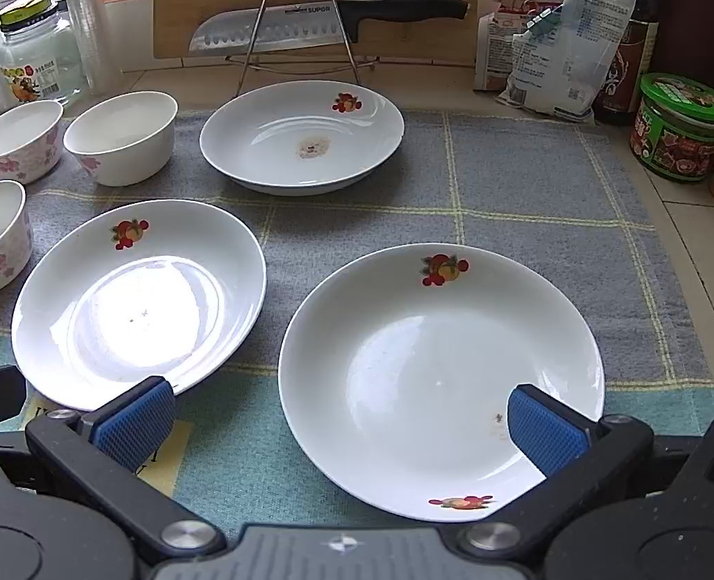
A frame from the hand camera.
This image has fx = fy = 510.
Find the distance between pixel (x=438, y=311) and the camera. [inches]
about 12.9 in
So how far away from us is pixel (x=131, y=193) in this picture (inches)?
about 16.7 in
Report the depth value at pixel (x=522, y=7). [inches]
about 19.2 in
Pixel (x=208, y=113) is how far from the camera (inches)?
about 20.2 in
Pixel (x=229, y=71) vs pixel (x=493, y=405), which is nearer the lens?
pixel (x=493, y=405)
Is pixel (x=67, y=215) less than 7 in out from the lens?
nope
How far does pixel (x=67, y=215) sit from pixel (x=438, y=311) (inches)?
about 12.9 in
